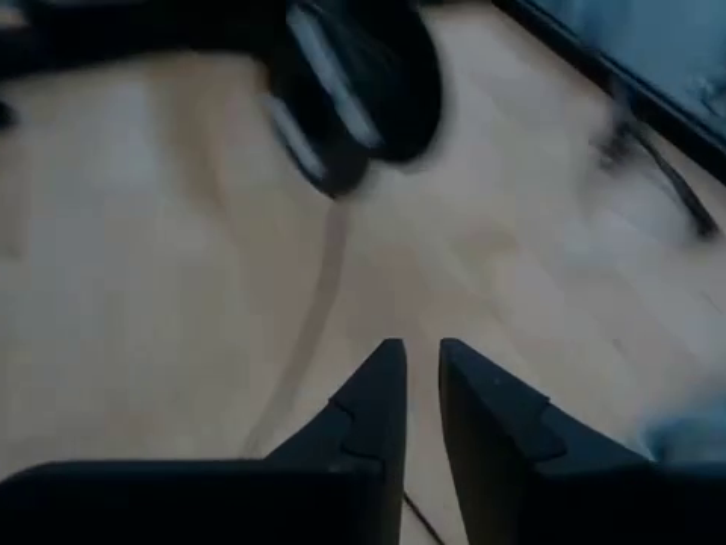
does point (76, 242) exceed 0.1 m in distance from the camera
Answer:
Yes
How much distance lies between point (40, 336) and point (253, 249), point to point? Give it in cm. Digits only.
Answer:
12.8
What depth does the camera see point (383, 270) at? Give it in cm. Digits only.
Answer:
30.3
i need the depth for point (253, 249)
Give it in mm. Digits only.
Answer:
316
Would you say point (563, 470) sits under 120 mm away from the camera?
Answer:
Yes
